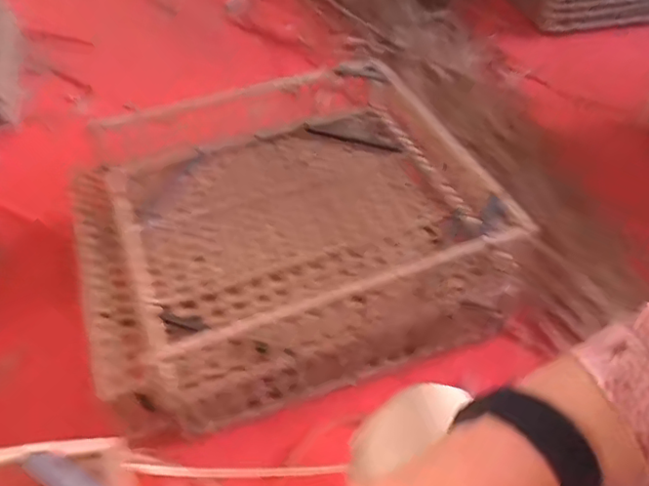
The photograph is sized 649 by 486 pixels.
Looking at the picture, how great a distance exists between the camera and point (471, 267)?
1161 mm

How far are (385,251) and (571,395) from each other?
101.4 cm

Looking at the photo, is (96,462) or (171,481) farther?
(171,481)

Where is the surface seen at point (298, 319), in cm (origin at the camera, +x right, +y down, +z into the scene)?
(-4.2, 12.5, 99.9)

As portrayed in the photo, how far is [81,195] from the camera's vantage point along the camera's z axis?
1371 millimetres

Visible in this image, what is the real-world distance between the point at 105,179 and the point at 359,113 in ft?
2.028

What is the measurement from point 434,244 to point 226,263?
0.429 m

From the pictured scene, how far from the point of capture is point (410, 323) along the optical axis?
1.159 m

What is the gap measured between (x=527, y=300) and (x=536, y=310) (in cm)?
5.1

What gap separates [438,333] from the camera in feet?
3.996

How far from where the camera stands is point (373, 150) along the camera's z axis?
1.543m

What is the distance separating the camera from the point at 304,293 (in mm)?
1154

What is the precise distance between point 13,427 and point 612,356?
117.2cm

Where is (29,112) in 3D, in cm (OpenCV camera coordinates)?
(-88.8, -39.2, 197.5)

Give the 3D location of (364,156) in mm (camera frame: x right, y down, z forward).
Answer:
(100, -210, 1510)

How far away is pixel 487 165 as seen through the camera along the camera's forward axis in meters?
1.933

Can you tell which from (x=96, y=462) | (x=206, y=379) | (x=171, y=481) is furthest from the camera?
(x=206, y=379)

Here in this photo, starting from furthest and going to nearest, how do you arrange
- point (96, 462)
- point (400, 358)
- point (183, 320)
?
point (400, 358)
point (183, 320)
point (96, 462)

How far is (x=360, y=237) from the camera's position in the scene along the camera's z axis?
1.281 metres

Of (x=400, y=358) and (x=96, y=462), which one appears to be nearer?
(x=96, y=462)

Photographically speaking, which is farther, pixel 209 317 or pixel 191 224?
pixel 191 224

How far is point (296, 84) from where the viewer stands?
169.5cm

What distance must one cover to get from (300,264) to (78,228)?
468 mm
